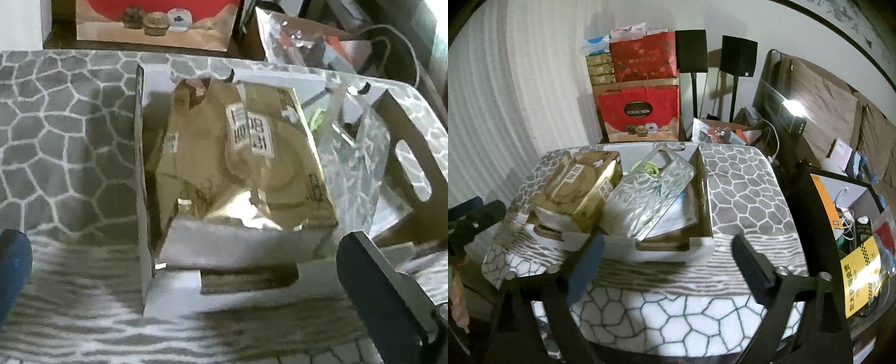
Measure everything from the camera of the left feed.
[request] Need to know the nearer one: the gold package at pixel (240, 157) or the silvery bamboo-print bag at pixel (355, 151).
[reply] The gold package
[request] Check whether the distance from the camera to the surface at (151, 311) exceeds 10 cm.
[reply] Yep
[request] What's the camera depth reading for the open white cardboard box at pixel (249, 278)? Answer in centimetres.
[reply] 19.8 cm
